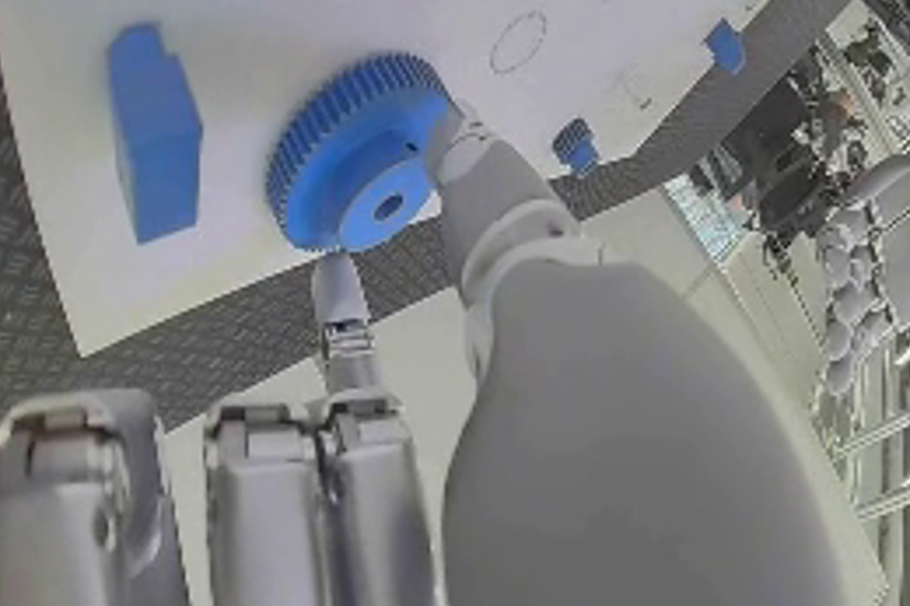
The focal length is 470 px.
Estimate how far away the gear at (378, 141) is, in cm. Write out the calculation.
True span ~ 5.5 cm
Endpoints: (285, 236), (438, 82)
Span in the image = sqrt((438 - 285)**2 + (236 - 82)**2) = 217 px
Depth = focal length * true span / span in the image = 470 * 5.5 / 217 = 11.9 cm
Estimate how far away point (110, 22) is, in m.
0.06
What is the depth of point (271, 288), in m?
0.19
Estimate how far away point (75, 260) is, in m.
0.10
